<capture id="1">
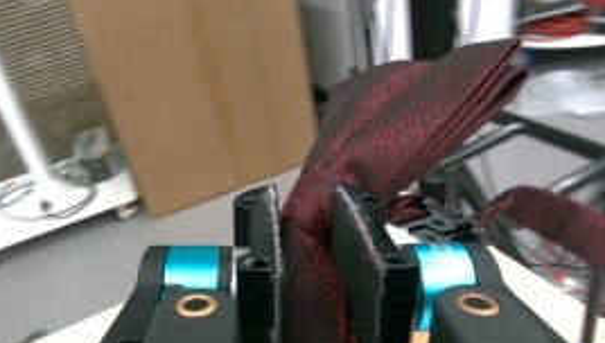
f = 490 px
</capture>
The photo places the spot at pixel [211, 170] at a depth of 6.3 feet.
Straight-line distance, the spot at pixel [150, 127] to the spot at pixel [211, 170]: 1.0 feet.
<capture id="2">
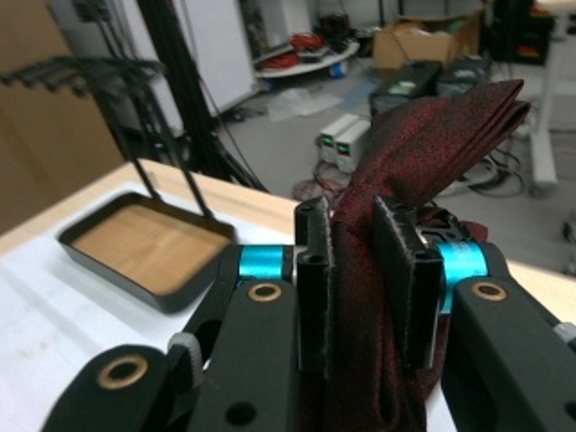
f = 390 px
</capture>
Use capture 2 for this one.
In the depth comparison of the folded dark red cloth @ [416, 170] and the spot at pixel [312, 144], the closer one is the folded dark red cloth @ [416, 170].
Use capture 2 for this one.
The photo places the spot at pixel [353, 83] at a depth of 9.0 feet.
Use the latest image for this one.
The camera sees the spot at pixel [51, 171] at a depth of 5.9 feet.
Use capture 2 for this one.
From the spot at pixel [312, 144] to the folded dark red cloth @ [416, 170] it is 6.6 feet.
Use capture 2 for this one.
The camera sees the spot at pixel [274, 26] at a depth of 10.0 feet.
